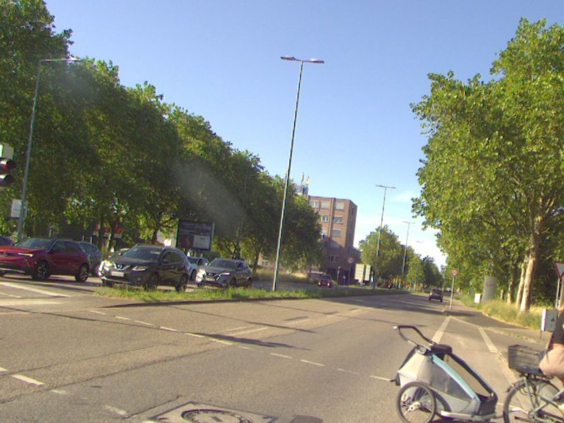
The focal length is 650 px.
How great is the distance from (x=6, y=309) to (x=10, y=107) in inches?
1299

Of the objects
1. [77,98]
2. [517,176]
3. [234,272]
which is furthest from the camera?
[77,98]

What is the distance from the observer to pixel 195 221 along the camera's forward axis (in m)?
68.8

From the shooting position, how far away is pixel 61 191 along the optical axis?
168ft

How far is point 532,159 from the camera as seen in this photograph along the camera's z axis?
1181 inches

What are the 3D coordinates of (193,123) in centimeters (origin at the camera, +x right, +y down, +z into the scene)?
(-939, -909, 7472)

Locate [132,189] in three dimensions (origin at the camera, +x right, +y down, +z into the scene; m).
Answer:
(-11.89, -1.54, 55.14)

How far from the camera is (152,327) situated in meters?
13.0

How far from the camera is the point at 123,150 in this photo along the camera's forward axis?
5567 cm

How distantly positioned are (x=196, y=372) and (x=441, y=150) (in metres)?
27.2

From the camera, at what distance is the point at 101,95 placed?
5297 centimetres

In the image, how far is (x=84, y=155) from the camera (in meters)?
47.3

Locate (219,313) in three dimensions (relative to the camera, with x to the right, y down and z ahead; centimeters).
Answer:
(-171, 276, 1849)

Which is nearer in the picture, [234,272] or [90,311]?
[90,311]

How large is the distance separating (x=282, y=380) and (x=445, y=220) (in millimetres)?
41965

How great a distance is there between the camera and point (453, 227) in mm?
48508

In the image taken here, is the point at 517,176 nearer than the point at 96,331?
No

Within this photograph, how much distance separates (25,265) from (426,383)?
18900mm

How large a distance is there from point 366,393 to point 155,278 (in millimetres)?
16349

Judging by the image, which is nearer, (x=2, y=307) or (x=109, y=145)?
(x=2, y=307)

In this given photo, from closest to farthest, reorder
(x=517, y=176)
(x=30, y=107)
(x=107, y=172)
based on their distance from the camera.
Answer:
(x=517, y=176), (x=30, y=107), (x=107, y=172)

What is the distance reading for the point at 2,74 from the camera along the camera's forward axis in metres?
44.1

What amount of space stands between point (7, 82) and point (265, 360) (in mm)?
38212
